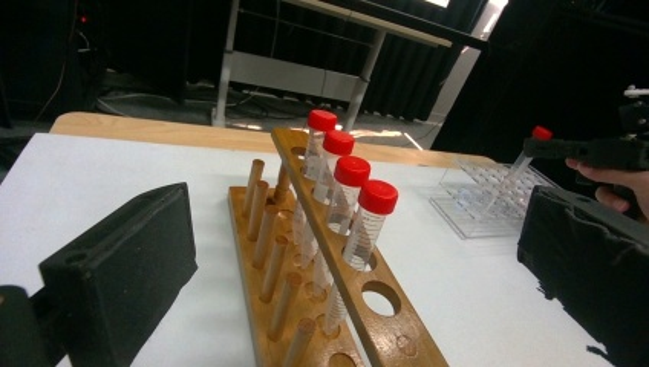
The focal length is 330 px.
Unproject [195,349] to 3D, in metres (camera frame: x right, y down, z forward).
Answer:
(-0.084, 0.107, 0.213)

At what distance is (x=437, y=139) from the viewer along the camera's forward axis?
172.5 cm

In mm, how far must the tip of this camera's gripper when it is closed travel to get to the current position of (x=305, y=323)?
90

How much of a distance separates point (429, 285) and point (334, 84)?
1.676m

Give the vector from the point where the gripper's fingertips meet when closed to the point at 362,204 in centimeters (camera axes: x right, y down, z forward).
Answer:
(1.1, 0.4, 7.0)

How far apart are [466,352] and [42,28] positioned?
1428 millimetres

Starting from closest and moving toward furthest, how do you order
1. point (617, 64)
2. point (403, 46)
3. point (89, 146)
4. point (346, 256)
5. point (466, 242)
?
point (346, 256)
point (89, 146)
point (466, 242)
point (617, 64)
point (403, 46)

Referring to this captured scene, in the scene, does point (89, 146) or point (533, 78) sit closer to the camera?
point (89, 146)

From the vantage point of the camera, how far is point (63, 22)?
42.48 inches

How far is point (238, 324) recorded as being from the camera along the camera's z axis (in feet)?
0.774

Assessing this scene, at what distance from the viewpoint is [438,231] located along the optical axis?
0.412m

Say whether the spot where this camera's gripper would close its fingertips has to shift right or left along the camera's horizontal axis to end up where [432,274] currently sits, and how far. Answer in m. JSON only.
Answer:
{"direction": "right", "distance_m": 0.102}

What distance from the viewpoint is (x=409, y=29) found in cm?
131.6

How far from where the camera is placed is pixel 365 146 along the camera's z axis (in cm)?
61.0

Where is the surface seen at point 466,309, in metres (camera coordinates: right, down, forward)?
(0.135, 0.120, 0.315)

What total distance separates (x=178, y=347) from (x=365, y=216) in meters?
0.147

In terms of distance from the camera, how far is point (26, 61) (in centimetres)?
106.8

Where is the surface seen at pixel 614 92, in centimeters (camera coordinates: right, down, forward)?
(95.0, -30.1, 108.1)

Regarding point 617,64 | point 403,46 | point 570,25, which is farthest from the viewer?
point 403,46

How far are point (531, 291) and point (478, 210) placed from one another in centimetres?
13.4

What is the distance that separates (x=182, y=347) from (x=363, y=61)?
233.2cm

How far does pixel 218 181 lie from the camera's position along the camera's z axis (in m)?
0.364

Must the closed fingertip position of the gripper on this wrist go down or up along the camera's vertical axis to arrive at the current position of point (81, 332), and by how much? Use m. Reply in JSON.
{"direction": "down", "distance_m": 0.018}

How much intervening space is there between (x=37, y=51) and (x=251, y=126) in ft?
3.116

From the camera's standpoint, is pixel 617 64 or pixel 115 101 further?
pixel 115 101

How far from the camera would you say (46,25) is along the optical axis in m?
1.052

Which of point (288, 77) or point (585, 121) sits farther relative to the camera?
point (288, 77)
